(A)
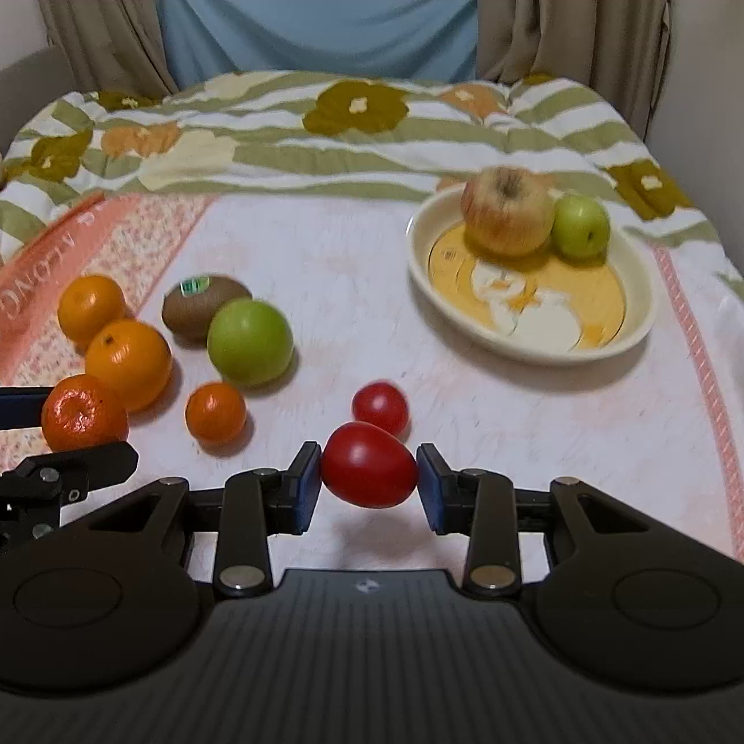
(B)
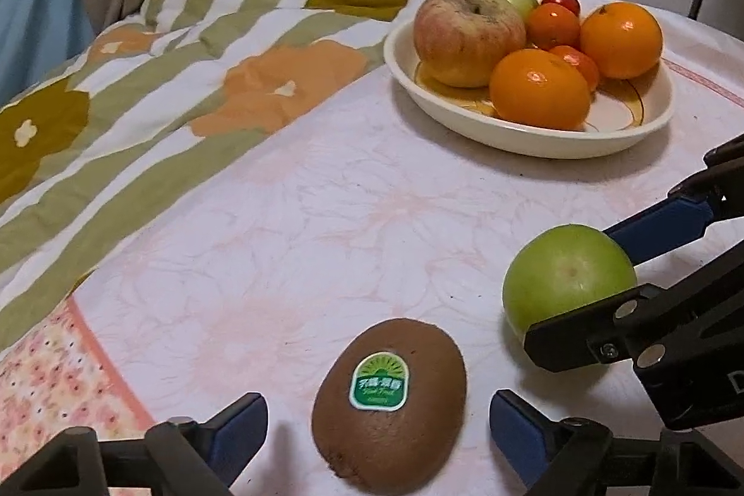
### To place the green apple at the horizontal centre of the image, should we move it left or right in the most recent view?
Left.

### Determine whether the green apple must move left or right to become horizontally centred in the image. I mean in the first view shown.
Right.

